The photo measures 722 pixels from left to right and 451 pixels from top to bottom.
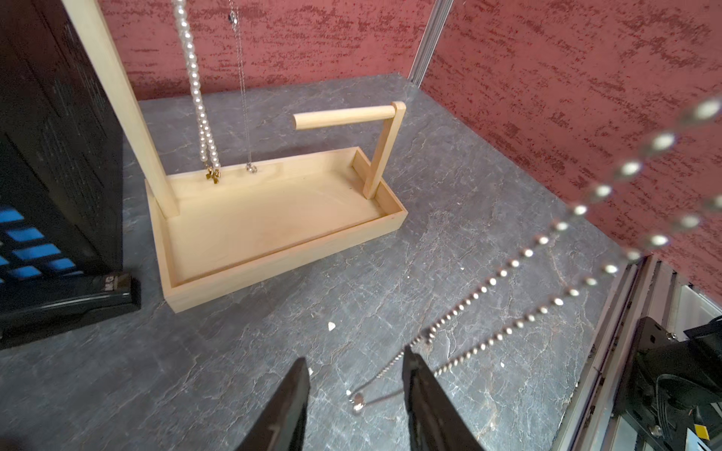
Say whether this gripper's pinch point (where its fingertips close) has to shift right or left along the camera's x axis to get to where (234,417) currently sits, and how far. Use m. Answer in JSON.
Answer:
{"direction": "left", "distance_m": 0.108}

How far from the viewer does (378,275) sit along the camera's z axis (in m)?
0.345

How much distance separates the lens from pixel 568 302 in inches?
15.90

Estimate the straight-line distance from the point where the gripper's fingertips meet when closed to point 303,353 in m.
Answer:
0.195

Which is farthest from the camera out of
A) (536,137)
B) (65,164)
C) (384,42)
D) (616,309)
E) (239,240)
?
(384,42)

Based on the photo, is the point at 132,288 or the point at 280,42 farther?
the point at 280,42

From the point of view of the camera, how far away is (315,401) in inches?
9.62

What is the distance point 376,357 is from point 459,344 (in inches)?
4.41

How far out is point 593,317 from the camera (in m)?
0.399

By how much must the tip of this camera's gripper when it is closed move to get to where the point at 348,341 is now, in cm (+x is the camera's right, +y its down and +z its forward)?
(-1.1, 7.3, 18.9)

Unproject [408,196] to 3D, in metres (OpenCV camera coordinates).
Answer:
(0.091, -0.046, 0.457)

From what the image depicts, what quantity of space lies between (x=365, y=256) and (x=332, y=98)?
15.87 inches

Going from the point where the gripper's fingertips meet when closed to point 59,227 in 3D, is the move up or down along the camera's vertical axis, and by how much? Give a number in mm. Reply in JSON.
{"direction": "up", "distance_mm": 48}

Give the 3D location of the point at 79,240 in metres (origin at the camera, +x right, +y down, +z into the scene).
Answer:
(-0.224, 0.013, 0.203)

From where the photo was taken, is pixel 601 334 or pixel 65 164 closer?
pixel 65 164

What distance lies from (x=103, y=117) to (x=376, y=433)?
455 mm

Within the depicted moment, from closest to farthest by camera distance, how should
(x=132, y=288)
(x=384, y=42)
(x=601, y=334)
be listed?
(x=132, y=288)
(x=601, y=334)
(x=384, y=42)

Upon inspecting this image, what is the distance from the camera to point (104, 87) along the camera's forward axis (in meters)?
0.196

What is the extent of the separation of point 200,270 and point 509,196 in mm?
570

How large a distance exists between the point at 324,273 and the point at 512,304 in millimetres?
279

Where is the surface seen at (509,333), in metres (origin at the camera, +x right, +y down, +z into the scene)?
(0.204, 0.139, 0.342)

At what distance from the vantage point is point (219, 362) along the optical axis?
0.797 feet

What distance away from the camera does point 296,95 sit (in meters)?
0.563

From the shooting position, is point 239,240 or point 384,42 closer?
point 239,240

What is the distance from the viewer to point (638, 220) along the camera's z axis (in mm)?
544

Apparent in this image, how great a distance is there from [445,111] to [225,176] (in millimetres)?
609

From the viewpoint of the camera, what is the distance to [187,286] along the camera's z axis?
240 millimetres
